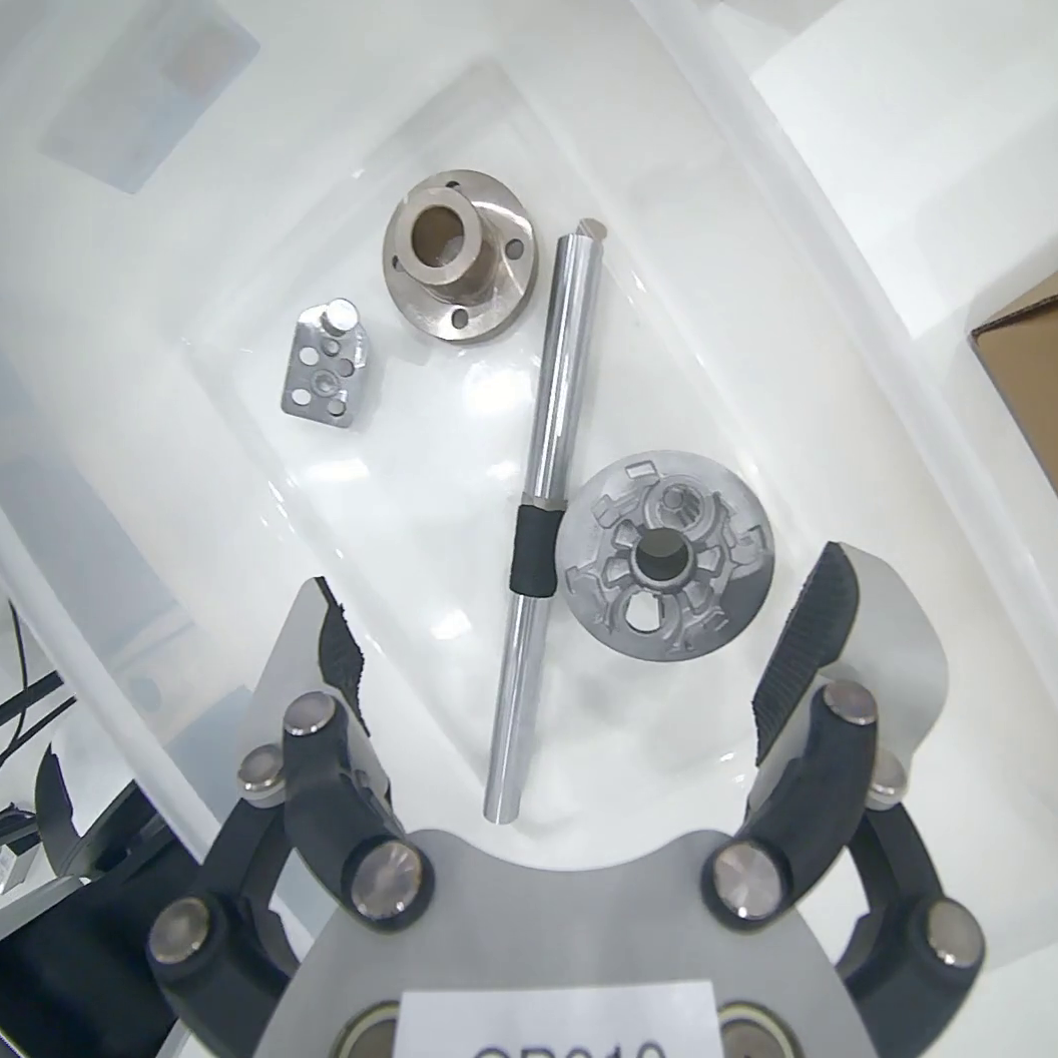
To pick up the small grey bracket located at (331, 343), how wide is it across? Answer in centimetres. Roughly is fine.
3 centimeters.
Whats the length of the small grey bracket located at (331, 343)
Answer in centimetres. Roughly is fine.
5 centimeters.
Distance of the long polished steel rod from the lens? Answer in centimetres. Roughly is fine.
16 centimeters.
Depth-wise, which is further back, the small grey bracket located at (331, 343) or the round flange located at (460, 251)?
The small grey bracket.
